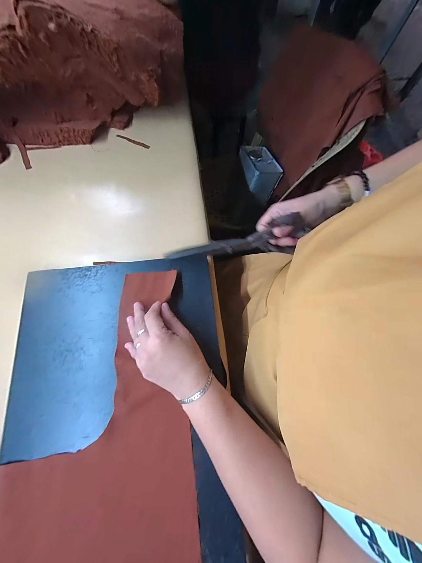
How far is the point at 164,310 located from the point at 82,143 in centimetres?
43.5

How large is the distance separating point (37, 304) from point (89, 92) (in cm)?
43.1

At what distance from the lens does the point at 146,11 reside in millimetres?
379

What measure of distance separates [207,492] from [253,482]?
7.6 centimetres

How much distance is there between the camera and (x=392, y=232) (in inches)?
5.11

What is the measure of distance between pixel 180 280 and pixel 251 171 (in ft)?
1.801

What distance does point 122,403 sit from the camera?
0.281 m

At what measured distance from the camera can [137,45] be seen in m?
0.353

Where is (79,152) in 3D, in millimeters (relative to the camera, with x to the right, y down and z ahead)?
(-291, -285, 442)

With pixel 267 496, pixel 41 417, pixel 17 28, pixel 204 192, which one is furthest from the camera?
pixel 204 192

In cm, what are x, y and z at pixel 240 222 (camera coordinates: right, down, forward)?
(12.5, -24.8, 83.3)

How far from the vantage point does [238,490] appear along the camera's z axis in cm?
21.2

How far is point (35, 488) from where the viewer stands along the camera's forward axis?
300 millimetres

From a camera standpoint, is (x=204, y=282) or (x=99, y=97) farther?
(x=99, y=97)

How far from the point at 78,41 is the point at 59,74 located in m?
0.080

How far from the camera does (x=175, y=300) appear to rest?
0.321 m

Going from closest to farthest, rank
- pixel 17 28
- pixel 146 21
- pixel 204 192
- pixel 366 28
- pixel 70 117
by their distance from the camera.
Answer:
pixel 17 28
pixel 146 21
pixel 70 117
pixel 204 192
pixel 366 28

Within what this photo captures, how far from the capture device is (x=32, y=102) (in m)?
0.407

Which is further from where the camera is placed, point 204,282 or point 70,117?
point 70,117

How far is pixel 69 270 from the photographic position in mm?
335

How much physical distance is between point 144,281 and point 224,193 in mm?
932

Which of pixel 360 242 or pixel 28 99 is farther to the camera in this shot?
pixel 28 99

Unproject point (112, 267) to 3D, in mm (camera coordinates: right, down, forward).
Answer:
(-168, -23, 342)
